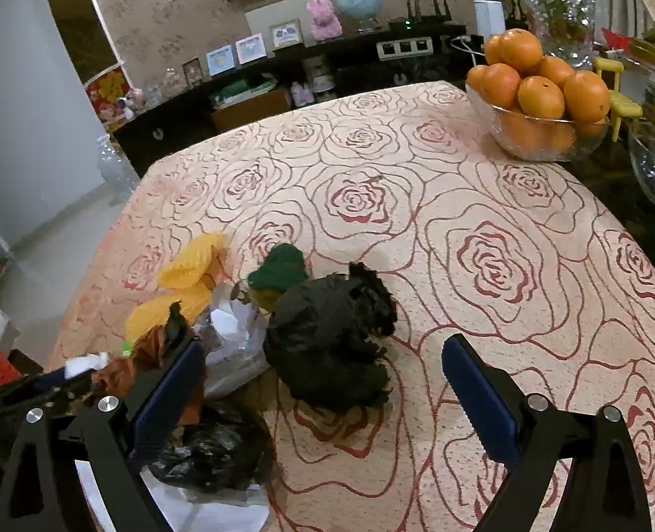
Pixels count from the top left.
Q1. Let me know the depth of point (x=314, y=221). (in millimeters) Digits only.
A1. 287

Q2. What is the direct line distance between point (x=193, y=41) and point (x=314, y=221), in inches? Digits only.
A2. 65.2

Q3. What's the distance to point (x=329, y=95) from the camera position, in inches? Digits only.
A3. 51.6

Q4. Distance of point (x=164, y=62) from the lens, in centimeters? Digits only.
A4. 126.3

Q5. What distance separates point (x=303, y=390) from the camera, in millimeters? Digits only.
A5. 148

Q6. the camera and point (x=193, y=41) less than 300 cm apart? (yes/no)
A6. yes

